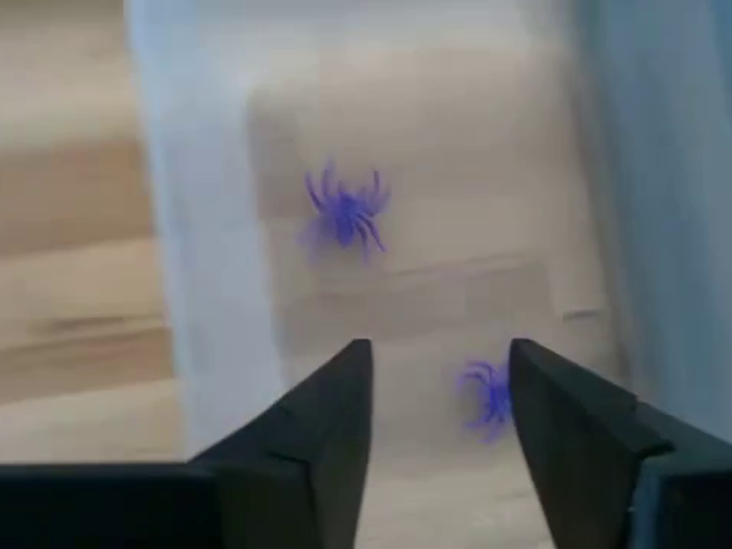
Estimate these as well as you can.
Compute the depth of the surface at column 677, row 80 in camera coordinates. Reply in plain English.
Close to 124 millimetres.

The surface at column 241, row 433: more than 50 millimetres from the lens or not? Return a boolean.
True

Give me the direct distance from the surface at column 677, row 80 to the surface at column 401, row 57. Reply in plain English.
Estimated: 83 millimetres.

Let me know the depth of the surface at column 401, row 57. Reply in plain English.
162 millimetres from the camera.

